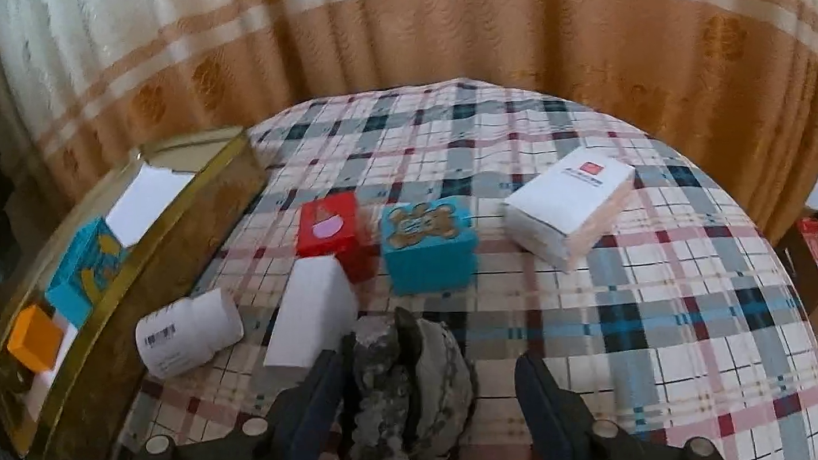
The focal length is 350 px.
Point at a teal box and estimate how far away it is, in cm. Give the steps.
Location: (426, 247)
Endpoints: (380, 252), (478, 240)
Span in the image = √((478 - 380)² + (252 - 240)²) = 99 px
True span ≈ 4.3 cm
Depth = focal length × true span / span in the image = 350 × 4.3 / 99 = 15.2 cm
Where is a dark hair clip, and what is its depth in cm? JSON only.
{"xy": [409, 405], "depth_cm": 10.1}
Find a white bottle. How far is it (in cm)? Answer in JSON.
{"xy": [188, 333], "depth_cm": 14.0}
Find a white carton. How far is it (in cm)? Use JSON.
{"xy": [569, 203], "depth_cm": 16.3}
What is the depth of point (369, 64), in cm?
37.6
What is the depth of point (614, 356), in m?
0.131
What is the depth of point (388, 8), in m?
0.313
